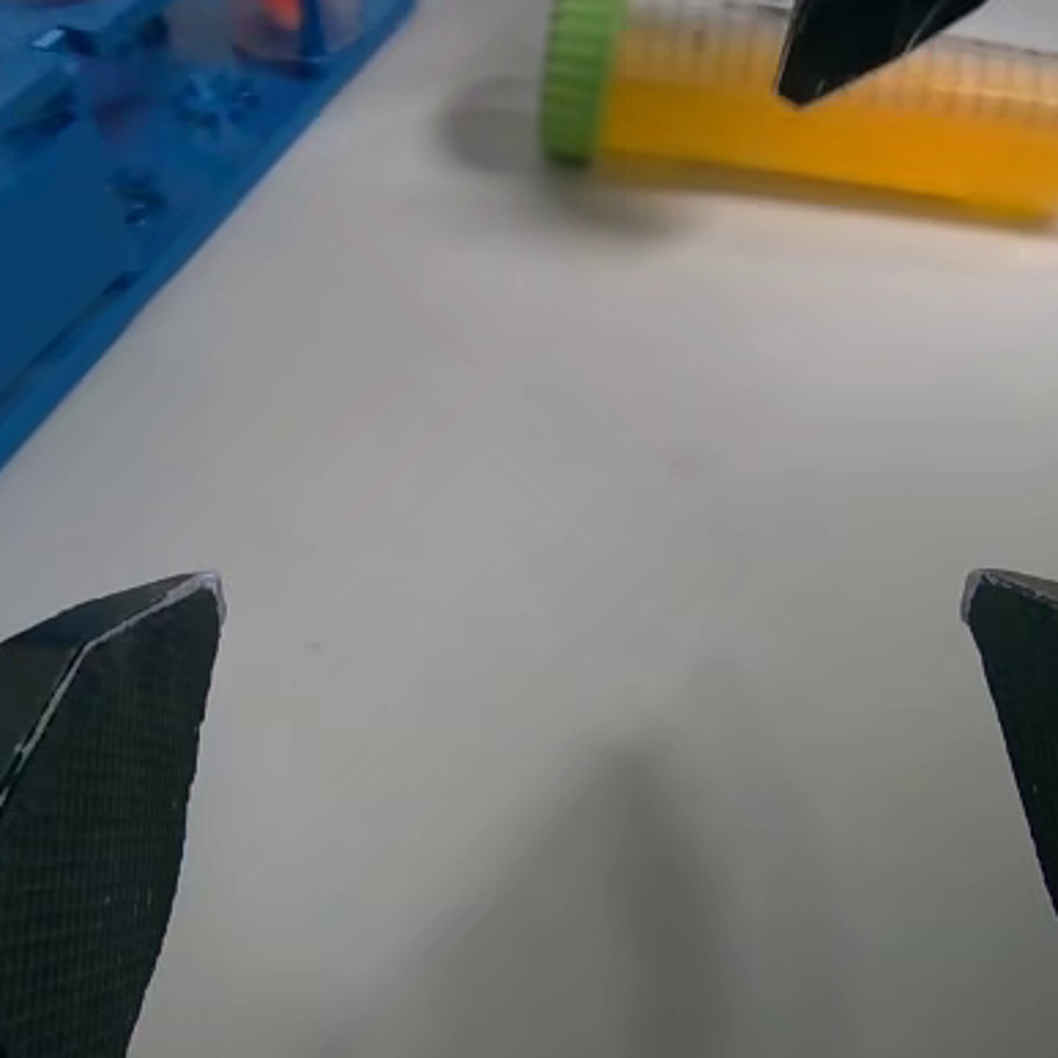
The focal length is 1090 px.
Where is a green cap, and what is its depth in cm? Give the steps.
Location: (589, 12)
Edges: (544, 56), (611, 67)
Size in the image = √((611 - 544)² + (67 - 56)²) = 68 px
Actual size ≈ 1.2 cm
Distance = focal length × actual size / size in the image = 1090 × 1.2 / 68 = 19.2 cm
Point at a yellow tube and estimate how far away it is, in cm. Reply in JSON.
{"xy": [654, 75], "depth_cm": 19.1}
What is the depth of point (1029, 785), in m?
0.091
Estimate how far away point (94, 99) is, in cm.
17.5
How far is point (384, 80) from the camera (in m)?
0.224
